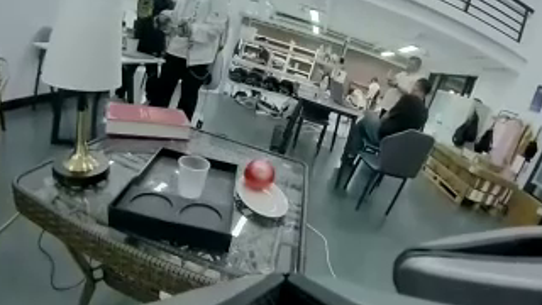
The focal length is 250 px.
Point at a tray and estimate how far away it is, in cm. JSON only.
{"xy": [149, 207], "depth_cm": 44.6}
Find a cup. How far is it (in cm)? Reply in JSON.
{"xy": [192, 166], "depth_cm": 55.4}
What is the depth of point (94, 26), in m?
0.358
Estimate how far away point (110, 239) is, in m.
0.375
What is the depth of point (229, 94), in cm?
464.7
